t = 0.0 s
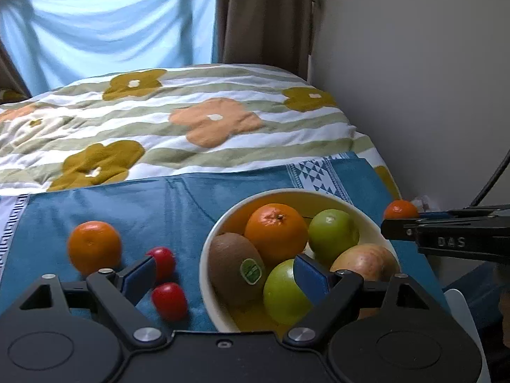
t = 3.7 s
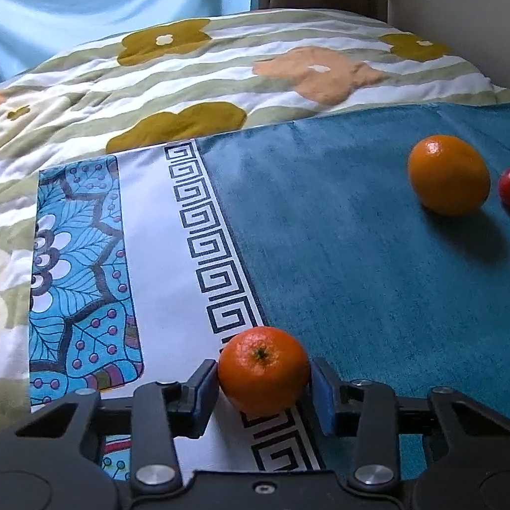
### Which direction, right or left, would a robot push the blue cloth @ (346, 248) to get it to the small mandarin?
Left

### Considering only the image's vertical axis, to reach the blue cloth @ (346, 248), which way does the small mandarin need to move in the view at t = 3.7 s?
Up

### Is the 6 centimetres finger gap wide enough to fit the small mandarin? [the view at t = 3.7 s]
Yes

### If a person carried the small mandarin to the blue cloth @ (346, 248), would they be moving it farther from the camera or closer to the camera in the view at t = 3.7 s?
Farther

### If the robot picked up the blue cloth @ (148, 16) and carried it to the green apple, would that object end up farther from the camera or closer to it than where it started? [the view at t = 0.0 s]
Closer

